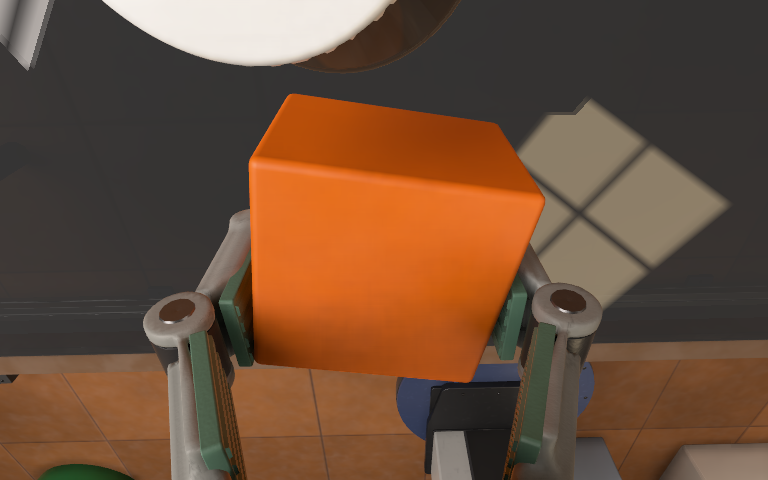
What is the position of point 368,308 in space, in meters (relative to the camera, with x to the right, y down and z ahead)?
(-0.004, 0.016, 0.103)

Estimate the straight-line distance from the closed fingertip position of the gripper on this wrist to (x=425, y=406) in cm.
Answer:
91.7

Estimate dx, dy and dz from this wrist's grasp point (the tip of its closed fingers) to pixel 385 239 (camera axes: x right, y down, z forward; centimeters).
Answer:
(0.3, -0.5, -4.5)

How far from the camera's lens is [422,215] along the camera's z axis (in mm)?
88

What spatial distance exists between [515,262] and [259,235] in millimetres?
56

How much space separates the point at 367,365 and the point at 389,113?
0.067 metres

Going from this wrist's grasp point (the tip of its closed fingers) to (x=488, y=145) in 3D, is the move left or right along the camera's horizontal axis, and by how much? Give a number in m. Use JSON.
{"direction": "right", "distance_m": 0.028}

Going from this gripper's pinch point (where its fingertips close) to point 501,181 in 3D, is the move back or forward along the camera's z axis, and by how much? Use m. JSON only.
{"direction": "back", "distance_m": 0.047}

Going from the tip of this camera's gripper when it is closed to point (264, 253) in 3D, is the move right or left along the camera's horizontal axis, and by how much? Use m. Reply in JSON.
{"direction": "left", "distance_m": 0.023}

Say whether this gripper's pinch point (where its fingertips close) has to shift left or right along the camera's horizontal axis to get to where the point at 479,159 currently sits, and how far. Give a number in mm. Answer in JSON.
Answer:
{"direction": "right", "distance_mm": 24}

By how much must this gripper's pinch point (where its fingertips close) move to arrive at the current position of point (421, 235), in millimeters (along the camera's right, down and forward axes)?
(11, -6, -45)

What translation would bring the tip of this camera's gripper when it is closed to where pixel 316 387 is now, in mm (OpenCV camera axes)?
(-201, 441, 1170)

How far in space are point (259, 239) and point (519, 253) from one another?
5.6 centimetres

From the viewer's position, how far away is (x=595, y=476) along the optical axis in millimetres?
1366

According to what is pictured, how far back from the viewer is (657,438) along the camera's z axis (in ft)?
4.885

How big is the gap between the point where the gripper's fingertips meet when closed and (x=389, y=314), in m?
0.035

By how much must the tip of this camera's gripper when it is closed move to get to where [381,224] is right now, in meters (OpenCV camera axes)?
(0.002, -0.008, -0.047)

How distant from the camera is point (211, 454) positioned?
0.240ft

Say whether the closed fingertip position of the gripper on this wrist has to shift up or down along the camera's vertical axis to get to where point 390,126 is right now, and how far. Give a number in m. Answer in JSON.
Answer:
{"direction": "up", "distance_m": 0.033}

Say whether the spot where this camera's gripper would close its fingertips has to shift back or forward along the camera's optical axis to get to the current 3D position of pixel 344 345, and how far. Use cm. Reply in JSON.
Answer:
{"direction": "back", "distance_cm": 2.6}
